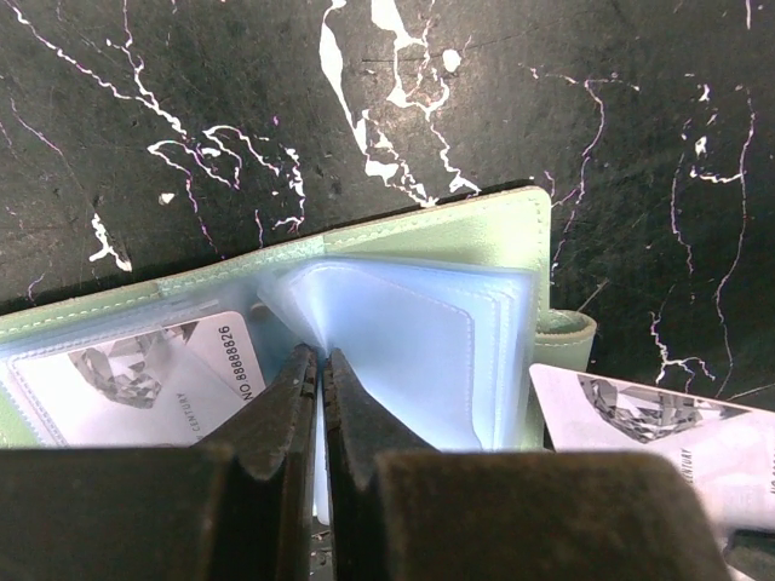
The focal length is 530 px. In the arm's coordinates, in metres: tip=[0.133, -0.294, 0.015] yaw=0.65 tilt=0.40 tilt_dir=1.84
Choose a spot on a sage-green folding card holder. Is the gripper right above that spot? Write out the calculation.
Sage-green folding card holder: pixel (429, 236)
Where the gripper would land: (317, 352)
Offset right in the image ≈ 0.029 m
Offset up in the image ≈ 0.036 m
Image right, in the arm's axes = (cos(yaw), sin(yaw)) = (cos(0.65), sin(0.65)) = (0.796, 0.605)
Image up, in the arm's axes = (-sin(yaw), cos(yaw)) = (-0.605, 0.796)
Move = offset right · image right + offset up · image up = 0.029 · (0.796, 0.605) + 0.036 · (-0.605, 0.796) = (0.001, 0.046) m
Target = tip + move = (0.133, -0.294) + (0.001, 0.046) = (0.134, -0.248) m
Length of the move = √(0.001² + 0.046²) = 0.046 m
Lined up (within 0.02 m)? 0.046 ≥ 0.02, so no
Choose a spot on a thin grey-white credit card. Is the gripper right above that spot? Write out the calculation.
Thin grey-white credit card: pixel (695, 454)
Where the gripper would land: (317, 352)
Offset right in the image ≈ 0.077 m
Offset up in the image ≈ 0.002 m
Image right, in the arm's axes = (cos(yaw), sin(yaw)) = (cos(0.65), sin(0.65)) = (0.796, 0.605)
Image up, in the arm's axes = (-sin(yaw), cos(yaw)) = (-0.605, 0.796)
Move = offset right · image right + offset up · image up = 0.077 · (0.796, 0.605) + 0.002 · (-0.605, 0.796) = (0.060, 0.048) m
Target = tip + move = (0.133, -0.294) + (0.060, 0.048) = (0.193, -0.246) m
Length of the move = √(0.060² + 0.048²) = 0.077 m
Lined up (within 0.02 m)? 0.077 ≥ 0.02, so no
